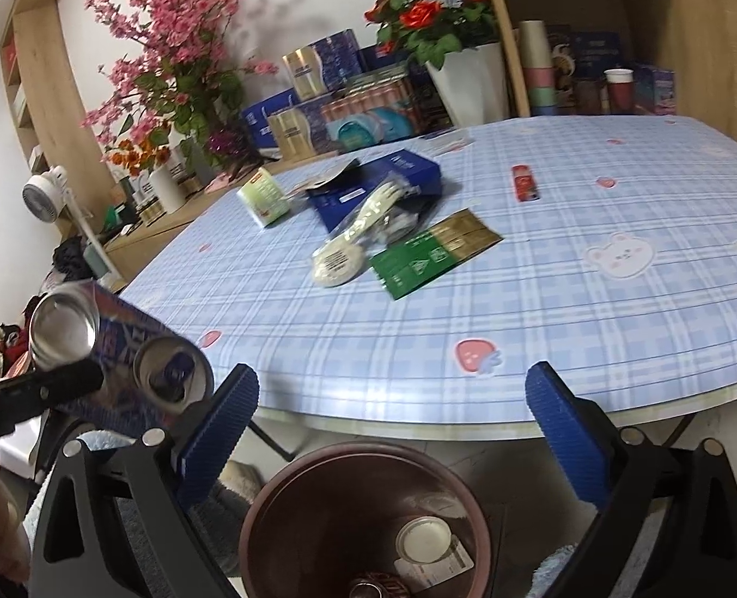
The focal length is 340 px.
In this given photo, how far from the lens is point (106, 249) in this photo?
1395 mm

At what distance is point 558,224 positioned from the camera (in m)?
0.267

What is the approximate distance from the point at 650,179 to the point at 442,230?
271 millimetres

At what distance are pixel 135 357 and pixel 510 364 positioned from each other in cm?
22.9

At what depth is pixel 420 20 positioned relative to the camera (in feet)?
1.392

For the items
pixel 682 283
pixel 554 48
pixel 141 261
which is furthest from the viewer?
pixel 141 261

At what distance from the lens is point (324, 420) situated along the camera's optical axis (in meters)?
0.229

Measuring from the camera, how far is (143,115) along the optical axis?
2.835 ft

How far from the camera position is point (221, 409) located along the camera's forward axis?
0.087 meters

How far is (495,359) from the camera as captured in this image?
0.195 m

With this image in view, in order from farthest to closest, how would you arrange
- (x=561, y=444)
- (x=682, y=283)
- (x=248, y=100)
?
(x=248, y=100) > (x=682, y=283) > (x=561, y=444)

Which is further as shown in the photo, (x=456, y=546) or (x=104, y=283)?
(x=104, y=283)

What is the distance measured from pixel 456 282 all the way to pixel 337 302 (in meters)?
0.103

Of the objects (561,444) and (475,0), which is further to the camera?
(475,0)

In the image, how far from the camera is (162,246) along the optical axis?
1.166 metres

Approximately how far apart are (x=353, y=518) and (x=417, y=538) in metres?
0.102

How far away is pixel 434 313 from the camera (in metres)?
0.243

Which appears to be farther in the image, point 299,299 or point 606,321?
point 299,299

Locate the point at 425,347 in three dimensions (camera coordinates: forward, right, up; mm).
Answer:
(221, 38, -33)

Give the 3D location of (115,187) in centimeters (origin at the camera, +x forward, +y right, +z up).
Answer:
(154.0, -157.6, 63.7)

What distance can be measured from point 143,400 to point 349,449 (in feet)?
0.794

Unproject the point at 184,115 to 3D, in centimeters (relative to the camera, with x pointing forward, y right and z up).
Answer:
(95.7, -68.9, 65.1)

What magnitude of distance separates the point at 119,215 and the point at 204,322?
1.654 m
